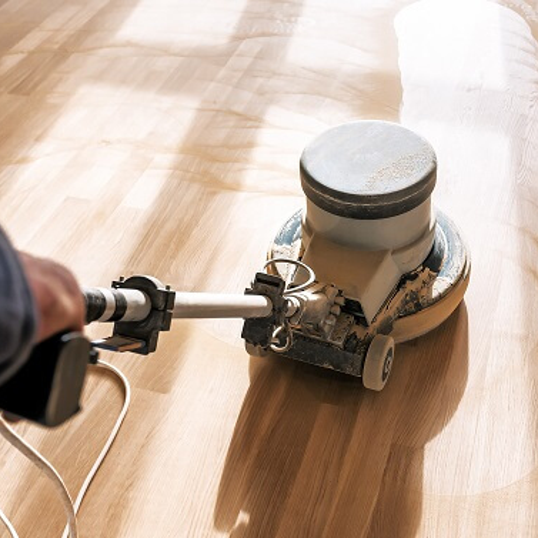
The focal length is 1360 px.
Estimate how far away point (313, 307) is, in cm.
227.9
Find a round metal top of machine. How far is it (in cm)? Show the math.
Pixel: (368, 170)
Edges: (301, 171), (435, 169)
Apparent span = sqrt((435 - 301)^2 + (171 - 169)^2) = 134 px
Physical span: about 23.0 cm
Distance from the camera = focal length * physical span / apparent span = 1360 * 23.0 / 134 = 233.4 cm
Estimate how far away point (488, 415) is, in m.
2.418
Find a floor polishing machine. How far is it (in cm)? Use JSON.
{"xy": [303, 284], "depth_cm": 233.7}
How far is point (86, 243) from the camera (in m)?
2.850
